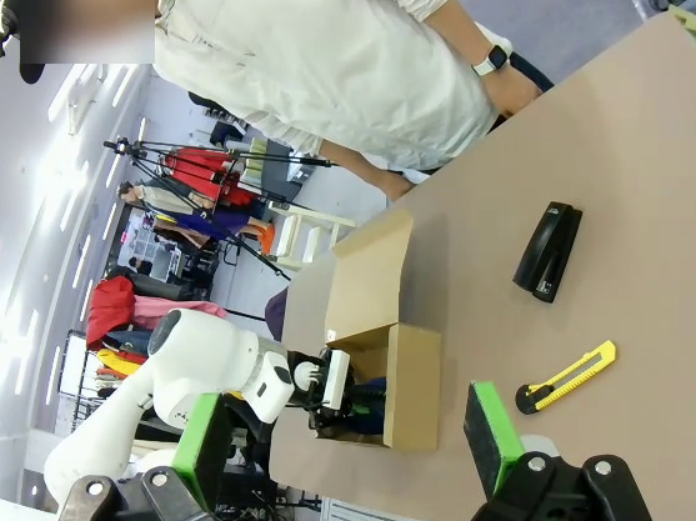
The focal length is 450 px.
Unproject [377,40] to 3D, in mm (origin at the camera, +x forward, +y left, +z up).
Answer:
(640, -47, 338)

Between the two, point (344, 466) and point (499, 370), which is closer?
point (499, 370)

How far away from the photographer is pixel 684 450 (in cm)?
31.1

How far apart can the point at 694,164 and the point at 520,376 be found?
327 mm

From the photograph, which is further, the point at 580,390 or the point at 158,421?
the point at 158,421

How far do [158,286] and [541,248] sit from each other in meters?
2.155

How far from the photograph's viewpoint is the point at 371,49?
65.0 centimetres

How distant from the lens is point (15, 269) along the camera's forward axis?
355.3cm

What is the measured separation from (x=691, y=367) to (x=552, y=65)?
160.1 cm

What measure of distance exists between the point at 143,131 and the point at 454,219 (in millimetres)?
5375

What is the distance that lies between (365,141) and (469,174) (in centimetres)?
21.2

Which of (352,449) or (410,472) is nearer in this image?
(410,472)

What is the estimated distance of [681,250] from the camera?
37.0cm

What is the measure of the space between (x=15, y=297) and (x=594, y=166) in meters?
4.898

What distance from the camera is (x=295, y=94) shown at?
28.74 inches

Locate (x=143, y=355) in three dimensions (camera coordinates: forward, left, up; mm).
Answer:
(1974, 974, -451)

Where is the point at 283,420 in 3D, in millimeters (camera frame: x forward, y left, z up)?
(1150, 173, -426)

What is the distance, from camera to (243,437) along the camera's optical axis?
2.100 m

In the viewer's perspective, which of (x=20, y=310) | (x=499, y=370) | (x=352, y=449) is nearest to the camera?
(x=499, y=370)

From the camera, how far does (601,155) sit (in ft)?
1.601

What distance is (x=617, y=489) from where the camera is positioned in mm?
80

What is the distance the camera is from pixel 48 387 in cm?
529.8

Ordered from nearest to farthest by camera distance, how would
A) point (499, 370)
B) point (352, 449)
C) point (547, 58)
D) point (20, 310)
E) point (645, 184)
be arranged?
point (645, 184), point (499, 370), point (352, 449), point (547, 58), point (20, 310)
